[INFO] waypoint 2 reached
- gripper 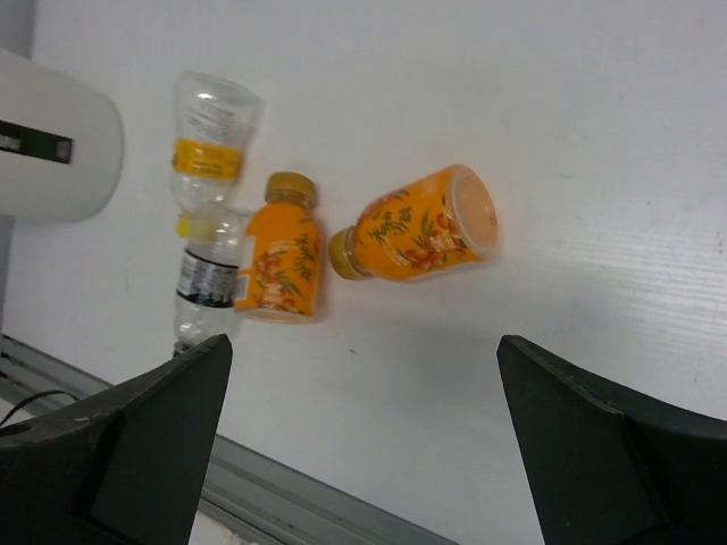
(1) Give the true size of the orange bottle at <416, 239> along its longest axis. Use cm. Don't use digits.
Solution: twelve centimetres
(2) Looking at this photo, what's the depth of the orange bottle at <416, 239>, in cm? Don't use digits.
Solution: twenty-seven centimetres
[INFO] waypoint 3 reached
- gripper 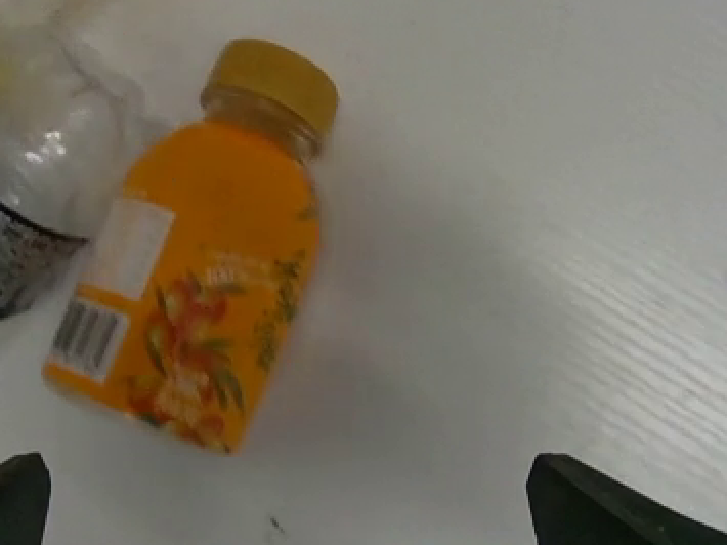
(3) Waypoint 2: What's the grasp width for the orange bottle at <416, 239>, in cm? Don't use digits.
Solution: six centimetres
